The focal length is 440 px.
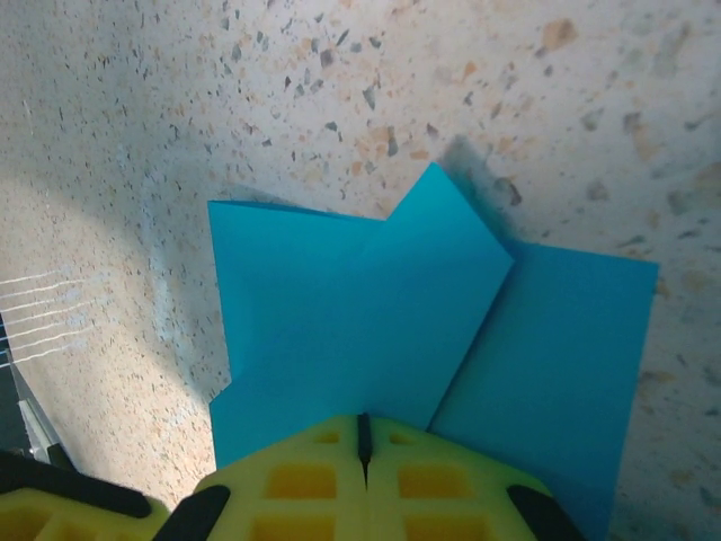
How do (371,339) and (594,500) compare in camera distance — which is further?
(371,339)

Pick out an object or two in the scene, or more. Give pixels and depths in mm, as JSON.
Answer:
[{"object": "paper", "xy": [338, 327], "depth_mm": 89}]

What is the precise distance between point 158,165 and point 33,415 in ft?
1.827

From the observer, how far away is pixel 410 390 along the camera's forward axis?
80 mm

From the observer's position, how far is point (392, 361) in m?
0.081

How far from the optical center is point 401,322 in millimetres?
78

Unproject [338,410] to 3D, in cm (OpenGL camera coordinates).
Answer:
(-0.5, -2.9, -9.5)

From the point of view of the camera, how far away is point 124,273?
181mm

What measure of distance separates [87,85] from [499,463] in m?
0.183

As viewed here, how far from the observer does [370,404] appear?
0.088m

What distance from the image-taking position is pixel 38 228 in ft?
0.898

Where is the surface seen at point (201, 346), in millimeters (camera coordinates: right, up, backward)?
(-53, -23, -144)

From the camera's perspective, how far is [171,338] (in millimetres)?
161

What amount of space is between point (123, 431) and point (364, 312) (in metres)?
0.224

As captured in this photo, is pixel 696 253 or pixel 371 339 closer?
pixel 696 253

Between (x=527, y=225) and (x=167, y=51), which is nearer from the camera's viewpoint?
(x=527, y=225)

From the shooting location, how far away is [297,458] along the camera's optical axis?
7.0cm

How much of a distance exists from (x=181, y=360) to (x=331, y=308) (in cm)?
9.5
